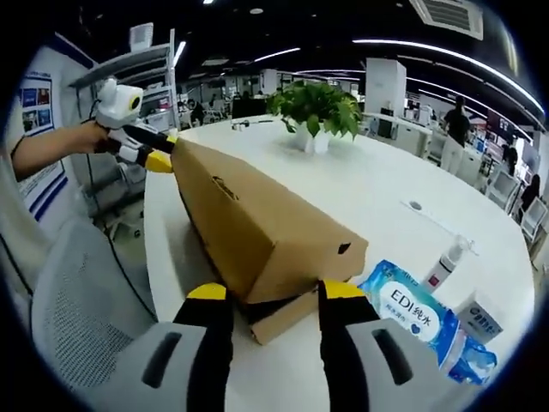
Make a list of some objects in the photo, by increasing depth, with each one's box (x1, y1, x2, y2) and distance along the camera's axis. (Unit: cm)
green potted plant: [268, 81, 362, 153], 56.2 cm
small white box: [146, 111, 172, 132], 170.1 cm

